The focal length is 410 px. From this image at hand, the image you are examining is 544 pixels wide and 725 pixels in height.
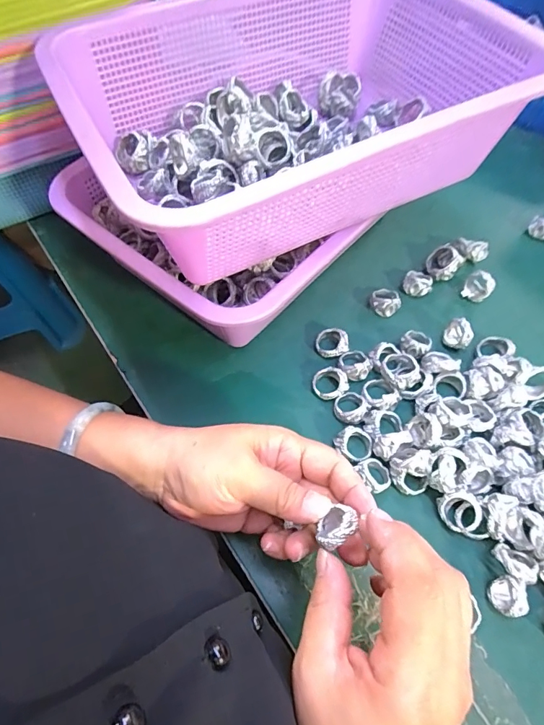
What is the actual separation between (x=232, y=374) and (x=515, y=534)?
0.23 m

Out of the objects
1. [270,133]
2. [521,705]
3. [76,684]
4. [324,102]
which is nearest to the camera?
[76,684]

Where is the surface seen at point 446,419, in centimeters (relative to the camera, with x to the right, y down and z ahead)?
(12.5, 4.6, 30.4)

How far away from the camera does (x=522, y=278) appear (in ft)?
1.40

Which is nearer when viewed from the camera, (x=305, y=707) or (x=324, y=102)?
(x=305, y=707)

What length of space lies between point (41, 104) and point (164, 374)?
9.29 inches

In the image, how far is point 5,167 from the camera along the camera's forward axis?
0.37 meters

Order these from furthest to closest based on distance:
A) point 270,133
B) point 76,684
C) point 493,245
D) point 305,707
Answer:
point 493,245 → point 270,133 → point 305,707 → point 76,684

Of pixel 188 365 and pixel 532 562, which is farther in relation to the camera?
pixel 188 365

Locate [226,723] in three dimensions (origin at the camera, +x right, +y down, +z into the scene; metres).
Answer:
(-0.016, 0.129, 0.128)

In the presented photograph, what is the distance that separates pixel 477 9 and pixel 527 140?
22.7cm

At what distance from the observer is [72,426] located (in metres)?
0.24

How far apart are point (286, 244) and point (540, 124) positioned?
1.384 feet

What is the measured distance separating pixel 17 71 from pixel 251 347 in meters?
0.27

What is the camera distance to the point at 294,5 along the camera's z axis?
38.6cm

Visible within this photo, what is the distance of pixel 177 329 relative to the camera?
0.37 metres

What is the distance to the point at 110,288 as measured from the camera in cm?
39.3

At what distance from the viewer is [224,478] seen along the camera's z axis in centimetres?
21.0

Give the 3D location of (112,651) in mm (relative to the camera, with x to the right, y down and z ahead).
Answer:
(-53, 96, 120)

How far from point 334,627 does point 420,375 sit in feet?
0.70

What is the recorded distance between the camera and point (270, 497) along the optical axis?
0.21 m

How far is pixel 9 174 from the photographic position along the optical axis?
37.4 centimetres

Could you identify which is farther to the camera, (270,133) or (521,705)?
(270,133)
